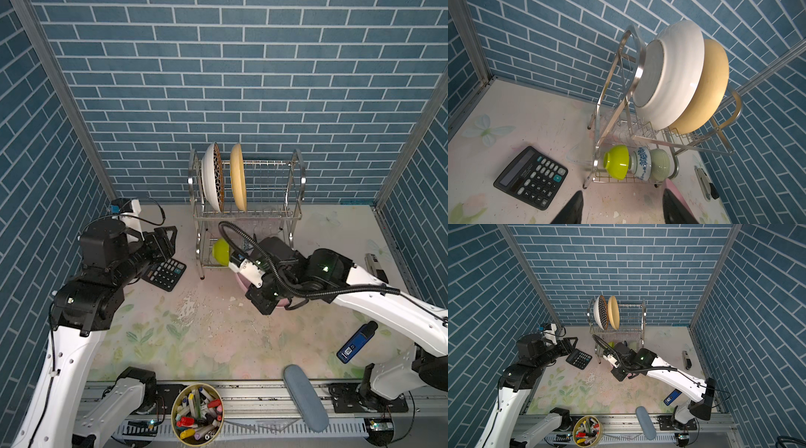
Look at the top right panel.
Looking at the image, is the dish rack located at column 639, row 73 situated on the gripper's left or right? Right
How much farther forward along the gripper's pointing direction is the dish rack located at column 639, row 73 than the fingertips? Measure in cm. Approx. 15.7 centimeters
